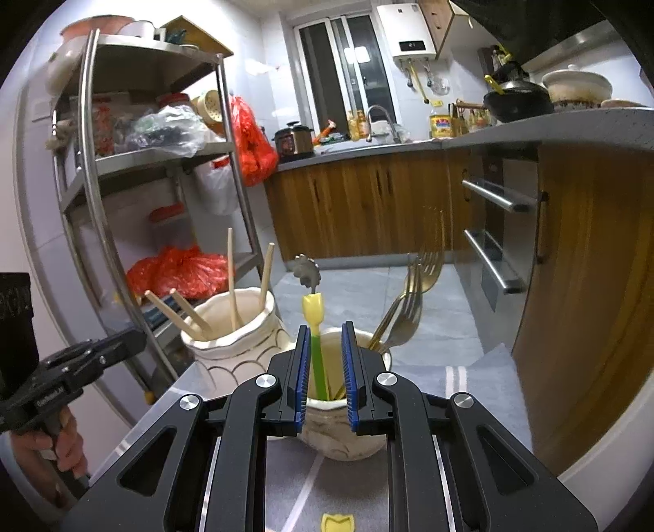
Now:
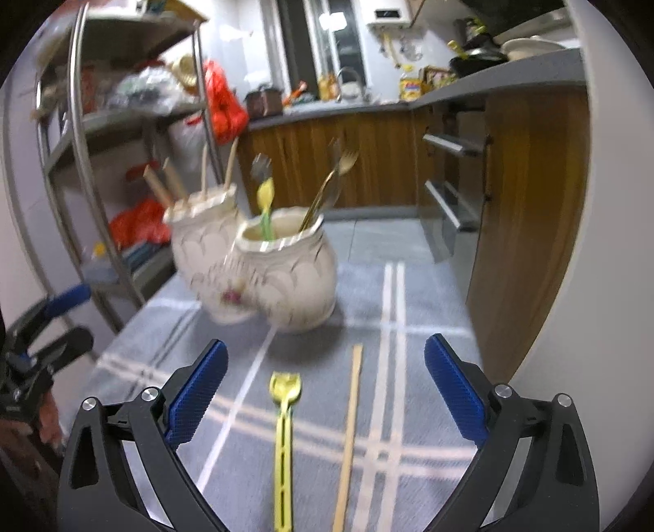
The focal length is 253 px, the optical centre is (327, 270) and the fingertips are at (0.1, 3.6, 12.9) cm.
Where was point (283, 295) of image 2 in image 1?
[341, 444]
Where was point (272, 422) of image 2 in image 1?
out of view
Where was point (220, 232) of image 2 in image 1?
[257, 359]
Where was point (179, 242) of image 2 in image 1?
[206, 367]
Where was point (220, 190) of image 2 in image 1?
[256, 302]
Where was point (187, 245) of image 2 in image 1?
[216, 372]
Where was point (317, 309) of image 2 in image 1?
[374, 445]
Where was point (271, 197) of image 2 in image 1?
[320, 311]
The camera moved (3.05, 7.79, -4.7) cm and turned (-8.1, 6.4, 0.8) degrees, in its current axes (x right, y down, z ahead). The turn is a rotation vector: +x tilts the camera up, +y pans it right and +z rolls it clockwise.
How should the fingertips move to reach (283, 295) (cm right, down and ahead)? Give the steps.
Match in image 1: (341, 444)
Lens distortion: too large to triangulate
Estimated depth ≈ 20.7 cm
Right of the camera = (x - centre x) · depth / focal length = (283 - 327) · 20.7 / 253 = -3.6 cm
Down from the camera = (y - centre y) · depth / focal length = (295 - 270) · 20.7 / 253 = 2.0 cm
From the fingertips = (right, down, depth) - fingertips = (-3.6, 2.0, 20.7) - (0.1, 3.6, 12.9) = (-3.7, -1.6, 7.8) cm
Between the fingers? no
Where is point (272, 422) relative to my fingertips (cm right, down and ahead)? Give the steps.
Match in image 1: out of view, so can't triangulate
Estimated depth ≈ 16.4 cm
Right of the camera ≈ -4.2 cm
Down from the camera ≈ 11.5 cm
From the fingertips = (right, down, depth) - fingertips = (-4.2, 11.5, 16.4) - (0.1, 3.6, 12.9) = (-4.3, 7.9, 3.5) cm
Between the fingers? no
